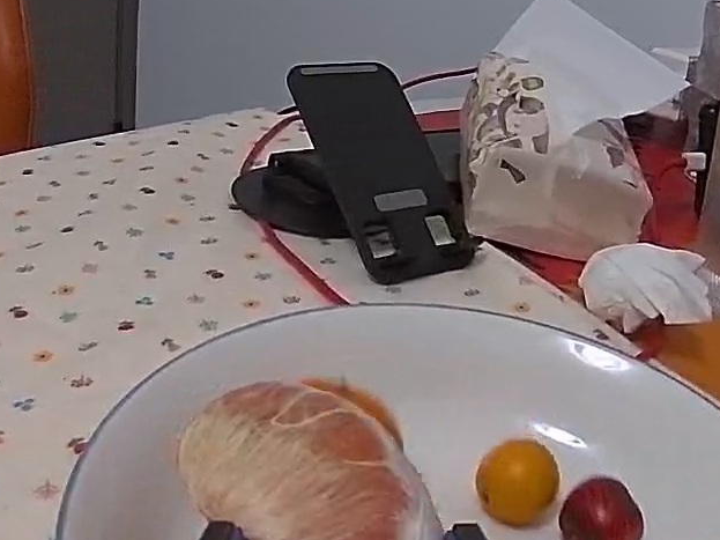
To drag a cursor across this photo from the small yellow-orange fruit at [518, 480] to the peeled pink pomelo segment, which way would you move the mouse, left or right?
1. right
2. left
2

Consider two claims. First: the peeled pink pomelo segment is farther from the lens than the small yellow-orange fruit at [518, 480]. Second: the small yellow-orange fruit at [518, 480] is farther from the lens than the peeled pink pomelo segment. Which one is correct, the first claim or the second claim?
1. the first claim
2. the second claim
2

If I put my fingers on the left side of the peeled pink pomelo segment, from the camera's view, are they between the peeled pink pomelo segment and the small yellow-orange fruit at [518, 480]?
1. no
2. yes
1

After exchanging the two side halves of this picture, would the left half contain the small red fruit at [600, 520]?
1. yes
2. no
1

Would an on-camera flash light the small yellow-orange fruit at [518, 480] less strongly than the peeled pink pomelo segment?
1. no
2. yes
2

